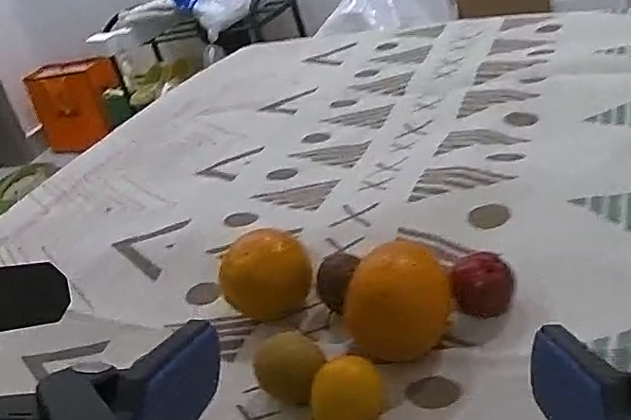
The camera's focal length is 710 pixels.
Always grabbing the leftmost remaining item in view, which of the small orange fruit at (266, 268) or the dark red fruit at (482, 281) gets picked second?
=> The dark red fruit
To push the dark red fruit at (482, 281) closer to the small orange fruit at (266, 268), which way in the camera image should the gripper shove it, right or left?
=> Left
